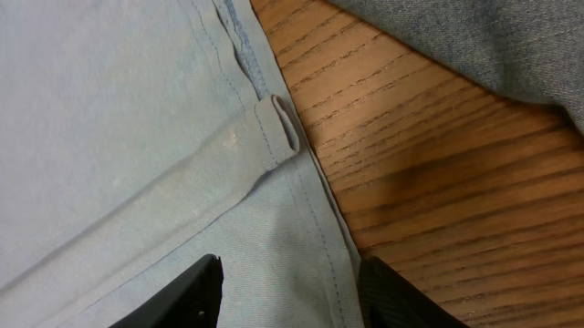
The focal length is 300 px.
Estimate the distance that separates the spot at pixel (x=100, y=98) and the spot at pixel (x=541, y=294).
[A] 233 millimeters
[B] 106 millimeters
=> A
What's the camera depth reading for the spot at pixel (x=258, y=125)?
[A] 248 millimeters
[B] 143 millimeters
=> B
How far away from the viewer does the spot at pixel (x=541, y=294) sit?
[A] 116 millimeters
[B] 77 millimeters
=> A
What is the distance between the camera and the spot at pixel (x=411, y=147)?
[A] 124 millimeters
[B] 67 millimeters
[C] 20 millimeters
[D] 37 millimeters
=> A
From the camera, how far is the spot at pixel (x=100, y=98)?
[A] 108 millimeters
[B] 170 millimeters
=> B
Let me know whether the spot at pixel (x=160, y=87) is farther from the camera than 67 millimeters.
[A] Yes
[B] No
=> A
